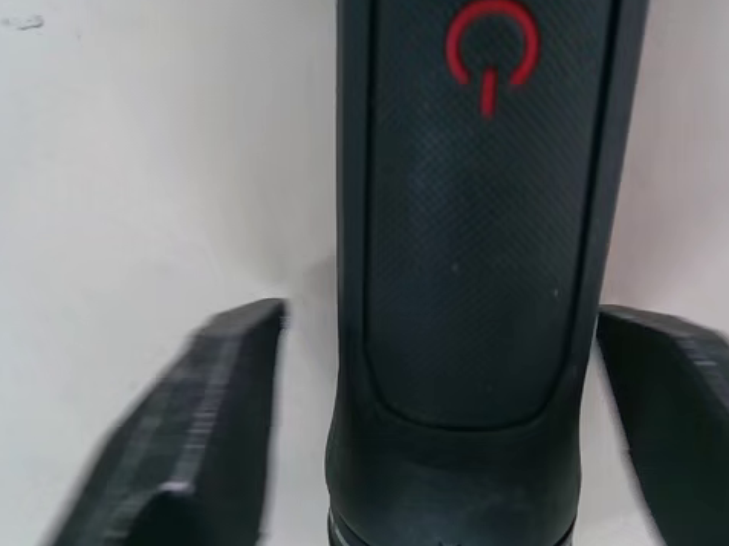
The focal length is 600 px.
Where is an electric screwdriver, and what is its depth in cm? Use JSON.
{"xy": [494, 3], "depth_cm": 5.8}
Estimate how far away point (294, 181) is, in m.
0.089
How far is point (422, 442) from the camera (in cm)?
7.9
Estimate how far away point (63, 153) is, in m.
0.091
